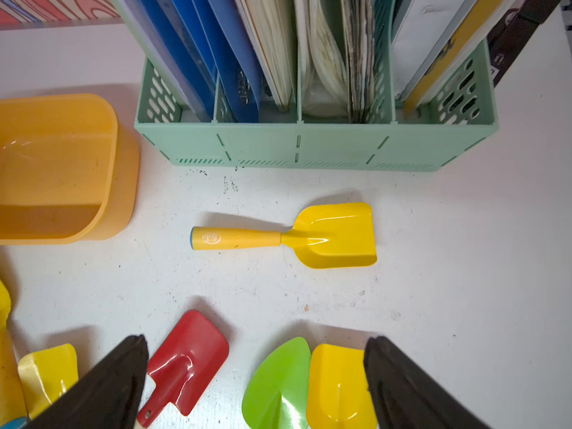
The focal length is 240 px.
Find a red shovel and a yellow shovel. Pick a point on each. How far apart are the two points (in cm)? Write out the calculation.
Red shovel: pixel (190, 356), depth: about 26.8 cm
Yellow shovel: pixel (330, 237), depth: about 28.1 cm
Difference across the image: about 20.2 cm
Depth difference = 28.1 - 26.8 = 1.3 cm
Distance = sqrt(difference across the image^2 + depth difference^2) = sqrt(20.2^2 + 1.3^2) = 20.2 cm
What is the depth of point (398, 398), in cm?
7.7
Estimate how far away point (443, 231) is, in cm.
27.6
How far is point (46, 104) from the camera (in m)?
0.28
